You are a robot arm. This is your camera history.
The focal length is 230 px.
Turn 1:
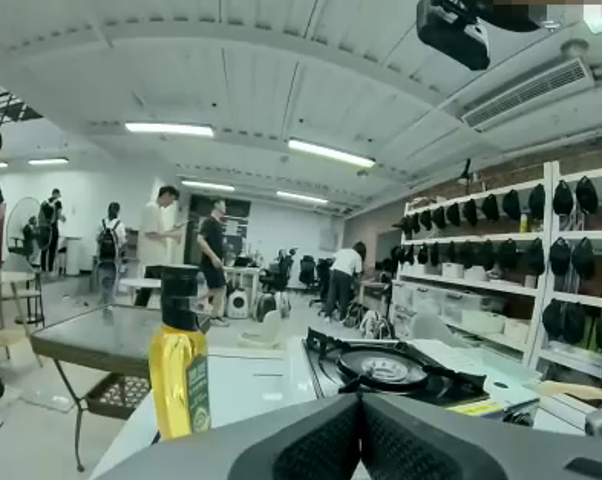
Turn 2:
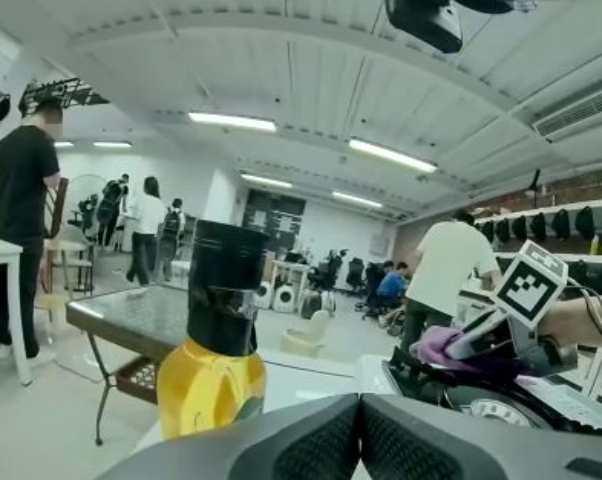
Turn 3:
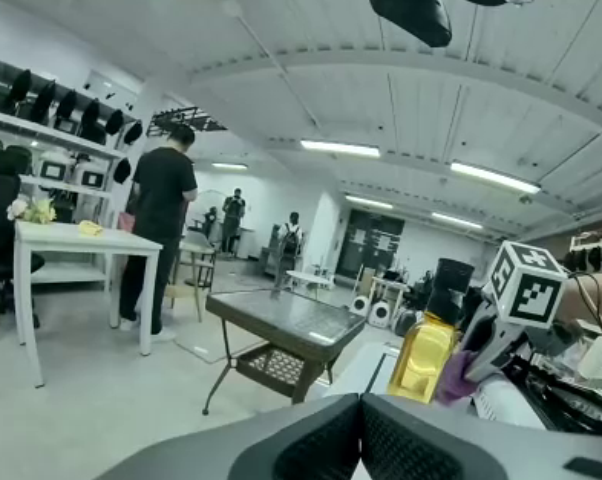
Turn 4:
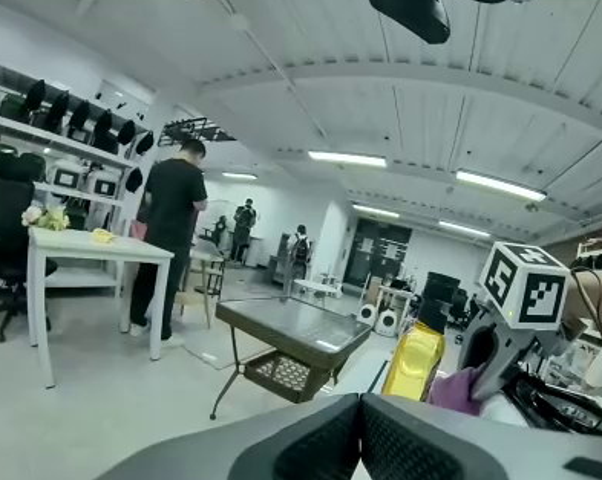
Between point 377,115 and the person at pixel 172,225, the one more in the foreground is the person at pixel 172,225.
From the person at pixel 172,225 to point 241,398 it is 1.28 m.
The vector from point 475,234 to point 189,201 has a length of 5.32 m.
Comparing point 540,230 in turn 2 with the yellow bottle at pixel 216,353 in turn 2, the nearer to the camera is the yellow bottle at pixel 216,353 in turn 2.
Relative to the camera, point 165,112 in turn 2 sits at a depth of 3.95 m.
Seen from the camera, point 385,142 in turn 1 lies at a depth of 3.40 m.
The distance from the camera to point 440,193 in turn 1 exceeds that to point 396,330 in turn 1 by 0.60 m.
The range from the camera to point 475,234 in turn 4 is 4.28 m.
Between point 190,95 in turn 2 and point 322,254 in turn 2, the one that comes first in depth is point 190,95 in turn 2.
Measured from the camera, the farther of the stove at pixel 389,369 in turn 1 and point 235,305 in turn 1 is point 235,305 in turn 1.
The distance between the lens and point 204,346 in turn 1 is 0.22 m.
